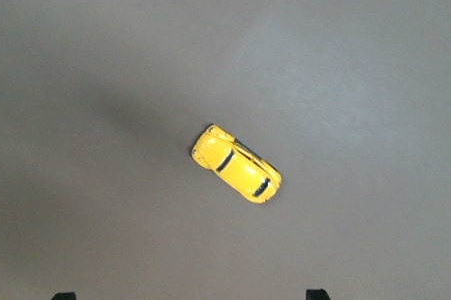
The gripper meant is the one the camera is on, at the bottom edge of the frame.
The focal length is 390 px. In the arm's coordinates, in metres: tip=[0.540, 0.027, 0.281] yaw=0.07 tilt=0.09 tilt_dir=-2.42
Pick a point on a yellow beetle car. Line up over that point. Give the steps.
Yellow beetle car: at (217, 150)
Where the gripper would land: (222, 171)
Offset right in the image ≈ -0.006 m
Offset up in the image ≈ 0.021 m
Image right, in the arm's axes = (cos(yaw), sin(yaw)) = (cos(0.07), sin(0.07)) = (0.998, 0.070)
Image up, in the arm's axes = (-sin(yaw), cos(yaw)) = (-0.070, 0.998)
Move = offset right × image right + offset up × image up = -0.006 × (0.998, 0.070) + 0.021 × (-0.070, 0.998) = (-0.007, 0.021) m
Target = tip + move = (0.540, 0.027) + (-0.007, 0.021) = (0.533, 0.048) m
Length of the move = √((-0.007)² + 0.021²) = 0.022 m
Lined up to begin with (within 0.02 m)? 0.022 ≥ 0.02, so no
